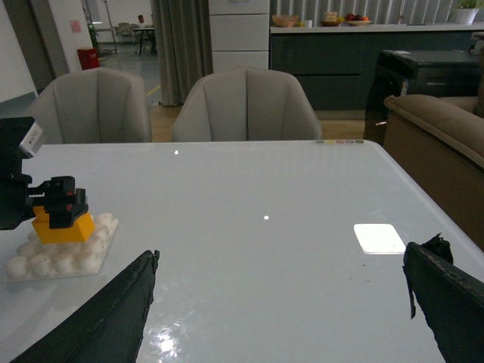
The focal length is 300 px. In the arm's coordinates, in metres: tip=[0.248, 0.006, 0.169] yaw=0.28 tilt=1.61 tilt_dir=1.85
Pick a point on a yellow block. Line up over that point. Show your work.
Yellow block: at (83, 227)
Where the gripper would land: below the picture
Gap right in the picture: about -0.232 m
Gap up in the picture: about 0.260 m
Picture right, in the arm's axes = (cos(yaw), sin(yaw)) = (cos(0.28), sin(0.28)) = (0.961, 0.276)
Picture up, in the arm's axes = (-sin(yaw), cos(yaw)) = (-0.276, 0.961)
Move = gap right * picture right + gap up * picture up = -0.232 * (0.961, 0.276) + 0.260 * (-0.276, 0.961) = (-0.295, 0.186) m
Goal = tip + move = (0.248, 0.006) + (-0.295, 0.186) = (-0.047, 0.192) m
Distance to move = sqrt((-0.295)^2 + 0.186^2) = 0.349 m
Already lined up (within 0.02 m)? 0.349 >= 0.02, so no
